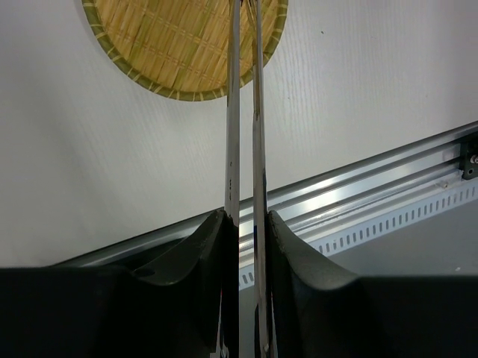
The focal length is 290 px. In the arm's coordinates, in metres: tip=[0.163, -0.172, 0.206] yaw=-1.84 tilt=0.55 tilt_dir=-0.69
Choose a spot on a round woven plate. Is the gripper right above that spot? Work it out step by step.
Round woven plate: pixel (168, 44)
Where the gripper would land: (203, 135)
Offset right in the image ≈ -0.029 m
Offset up in the image ≈ 0.091 m
Image right, in the arm's axes = (cos(yaw), sin(yaw)) = (cos(-1.84), sin(-1.84)) = (-0.266, -0.964)
Image up, in the arm's axes = (-sin(yaw), cos(yaw)) = (0.964, -0.266)
Move = offset right * image right + offset up * image up = -0.029 * (-0.266, -0.964) + 0.091 * (0.964, -0.266) = (0.095, 0.004) m
Goal = tip + move = (0.163, -0.172) + (0.095, 0.004) = (0.258, -0.168) m
Length of the move = sqrt(0.095^2 + 0.004^2) = 0.095 m
Lined up (within 0.02 m)? 0.095 >= 0.02, so no
